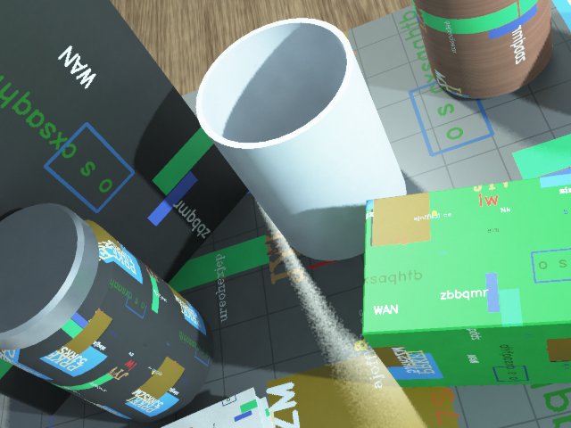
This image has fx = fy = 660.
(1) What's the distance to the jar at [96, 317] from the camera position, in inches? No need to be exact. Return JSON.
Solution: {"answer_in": 11}
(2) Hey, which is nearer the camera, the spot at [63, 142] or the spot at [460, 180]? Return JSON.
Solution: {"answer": "spot at [63, 142]"}
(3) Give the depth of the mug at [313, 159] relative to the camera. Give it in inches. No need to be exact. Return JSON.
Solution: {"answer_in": 12}
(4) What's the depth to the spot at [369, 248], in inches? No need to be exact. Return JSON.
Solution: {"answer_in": 11}
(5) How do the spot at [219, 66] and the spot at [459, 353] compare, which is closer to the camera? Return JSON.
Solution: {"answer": "spot at [459, 353]"}
